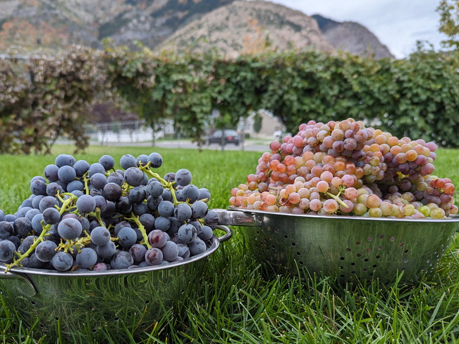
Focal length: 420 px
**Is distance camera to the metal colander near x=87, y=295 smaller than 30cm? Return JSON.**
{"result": false}

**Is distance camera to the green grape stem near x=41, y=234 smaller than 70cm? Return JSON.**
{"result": true}

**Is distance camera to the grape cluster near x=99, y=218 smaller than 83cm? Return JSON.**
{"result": true}

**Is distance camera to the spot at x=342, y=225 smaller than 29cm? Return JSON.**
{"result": false}

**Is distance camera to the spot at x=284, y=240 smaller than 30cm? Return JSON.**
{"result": false}

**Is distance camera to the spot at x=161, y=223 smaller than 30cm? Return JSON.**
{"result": false}

